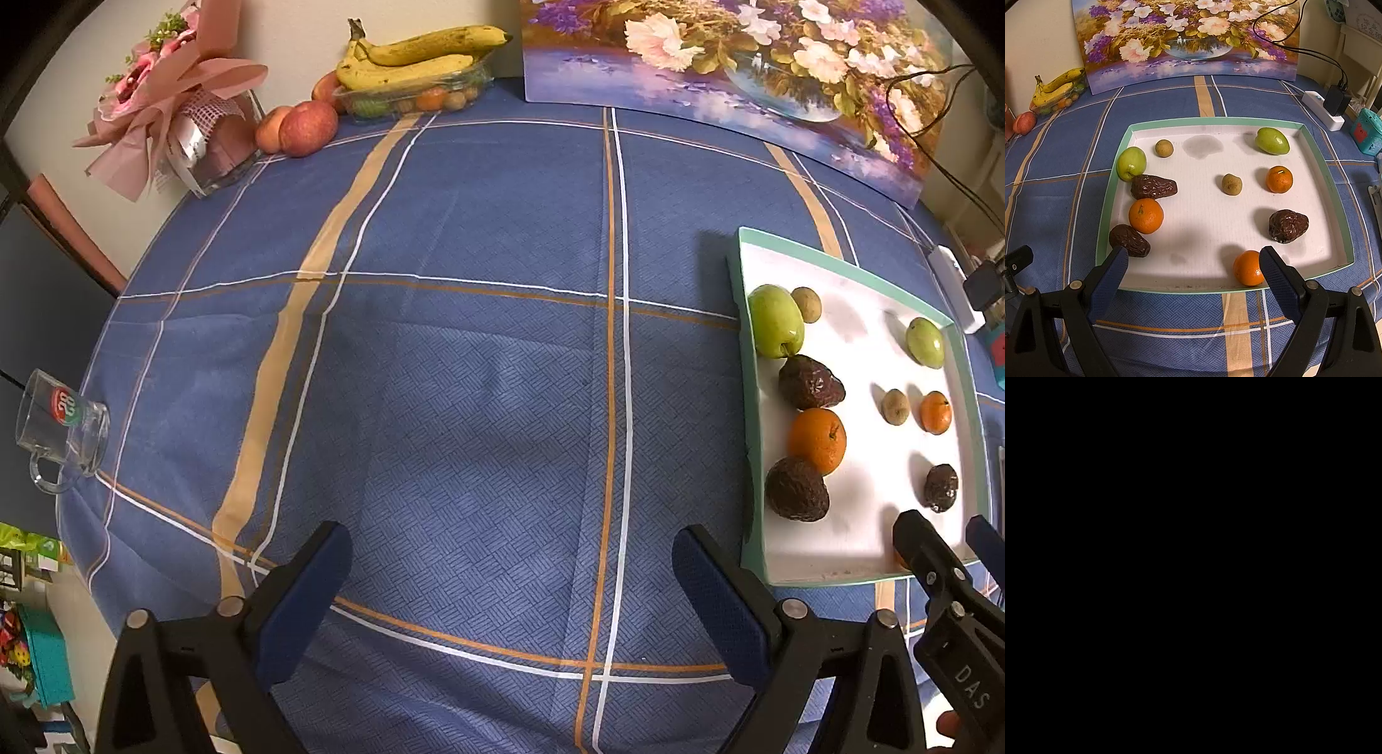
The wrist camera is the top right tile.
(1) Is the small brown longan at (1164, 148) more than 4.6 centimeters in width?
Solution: no
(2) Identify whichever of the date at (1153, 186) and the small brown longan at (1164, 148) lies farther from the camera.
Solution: The small brown longan.
